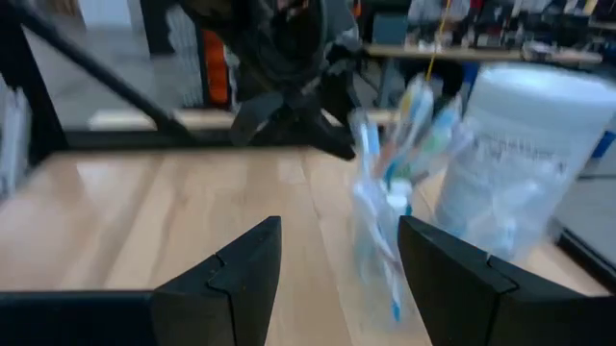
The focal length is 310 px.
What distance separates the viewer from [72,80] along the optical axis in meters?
3.45

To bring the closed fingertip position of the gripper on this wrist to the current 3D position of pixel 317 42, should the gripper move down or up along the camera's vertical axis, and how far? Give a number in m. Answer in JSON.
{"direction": "up", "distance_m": 0.129}

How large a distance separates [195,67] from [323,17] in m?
2.59

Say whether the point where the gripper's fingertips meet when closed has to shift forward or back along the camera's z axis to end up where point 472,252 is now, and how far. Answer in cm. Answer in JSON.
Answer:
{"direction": "back", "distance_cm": 3.3}

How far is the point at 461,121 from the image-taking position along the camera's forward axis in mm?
292

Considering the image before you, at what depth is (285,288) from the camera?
32.3cm

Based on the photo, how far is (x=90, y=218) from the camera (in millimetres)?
394

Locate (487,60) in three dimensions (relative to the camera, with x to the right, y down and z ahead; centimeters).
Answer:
(122.9, -79.4, 213.3)

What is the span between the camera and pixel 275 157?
0.56 metres

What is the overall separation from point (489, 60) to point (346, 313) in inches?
93.90

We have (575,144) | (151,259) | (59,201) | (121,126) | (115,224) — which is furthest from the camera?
(121,126)

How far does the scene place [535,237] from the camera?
300 mm

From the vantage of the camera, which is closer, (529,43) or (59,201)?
(59,201)

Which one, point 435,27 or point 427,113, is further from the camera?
point 435,27

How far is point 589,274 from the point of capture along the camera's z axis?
0.36m

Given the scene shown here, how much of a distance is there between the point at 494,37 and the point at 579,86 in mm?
2597

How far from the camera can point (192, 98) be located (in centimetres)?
270.4

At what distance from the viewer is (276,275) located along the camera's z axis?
9.7cm

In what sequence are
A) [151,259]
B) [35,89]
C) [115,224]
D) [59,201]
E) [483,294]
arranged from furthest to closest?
[35,89] → [59,201] → [115,224] → [151,259] → [483,294]

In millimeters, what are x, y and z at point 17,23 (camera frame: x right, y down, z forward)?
(-404, -209, 428)

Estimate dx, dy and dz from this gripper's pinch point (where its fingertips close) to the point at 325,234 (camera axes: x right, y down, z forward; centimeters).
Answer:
(1.0, 5.8, 28.7)

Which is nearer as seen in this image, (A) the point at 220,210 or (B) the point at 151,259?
(B) the point at 151,259

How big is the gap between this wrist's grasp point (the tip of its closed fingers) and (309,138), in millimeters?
197

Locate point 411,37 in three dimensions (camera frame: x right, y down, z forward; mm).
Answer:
(738, -1001, 2246)

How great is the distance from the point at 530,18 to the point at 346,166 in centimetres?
313.6

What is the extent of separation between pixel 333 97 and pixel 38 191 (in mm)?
434

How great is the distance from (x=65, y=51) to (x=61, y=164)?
0.578 ft
